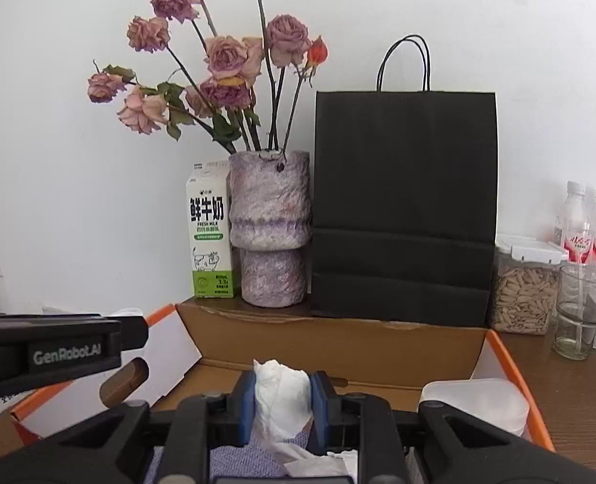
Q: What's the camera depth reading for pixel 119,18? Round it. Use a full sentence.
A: In camera coordinates, pixel 119,18 has a depth of 27 inches.
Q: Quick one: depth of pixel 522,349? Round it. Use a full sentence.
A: From the lens, pixel 522,349 is about 15 inches away.
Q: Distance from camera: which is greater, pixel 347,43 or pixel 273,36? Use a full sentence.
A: Comparing pixel 273,36 and pixel 347,43, the more distant object is pixel 347,43.
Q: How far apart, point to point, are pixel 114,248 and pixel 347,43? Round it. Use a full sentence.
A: Pixel 114,248 and pixel 347,43 sit about 27 inches from each other.
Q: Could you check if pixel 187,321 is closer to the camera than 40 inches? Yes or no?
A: yes
